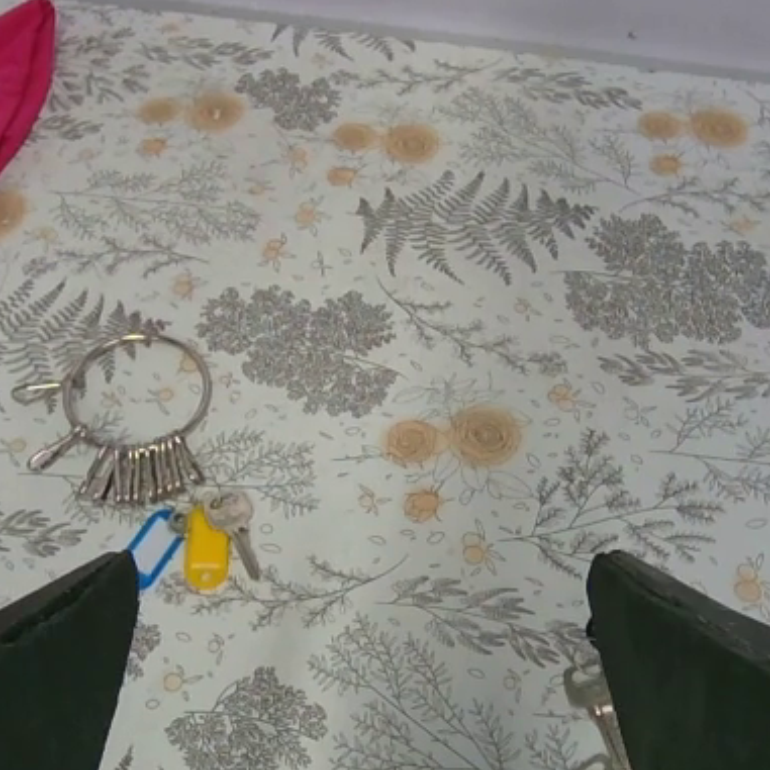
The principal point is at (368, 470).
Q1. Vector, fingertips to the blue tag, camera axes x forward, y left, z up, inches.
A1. [10.5, 4.5, -0.9]

